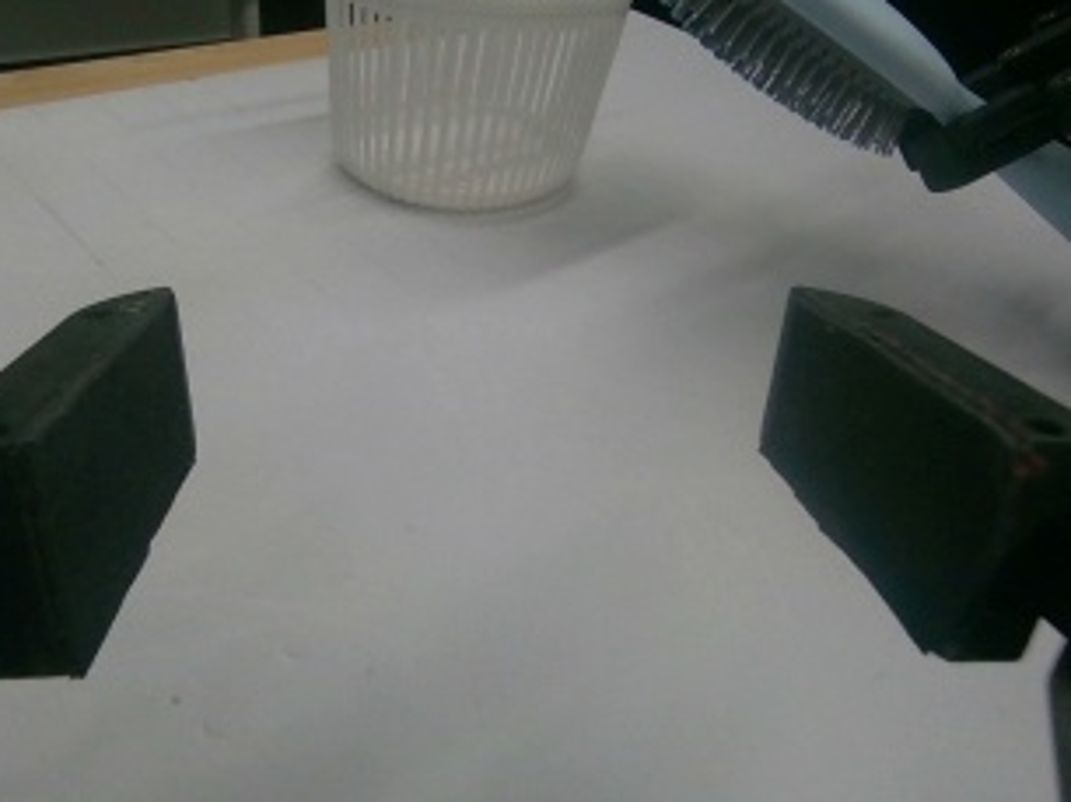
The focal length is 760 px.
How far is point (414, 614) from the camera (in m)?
0.190
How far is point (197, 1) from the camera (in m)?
1.690
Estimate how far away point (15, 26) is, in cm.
150.3
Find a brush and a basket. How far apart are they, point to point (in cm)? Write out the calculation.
Brush: at (789, 19), depth ≈ 26.9 cm
Basket: at (470, 40), depth ≈ 29.2 cm
Offset in the image plane ≈ 11.3 cm
Depth offset = 29.2 - 26.9 = 2.3 cm
Distance = √(offset in the image plane² + depth offset²) = √(11.3² + 2.3²) = 11.5 cm
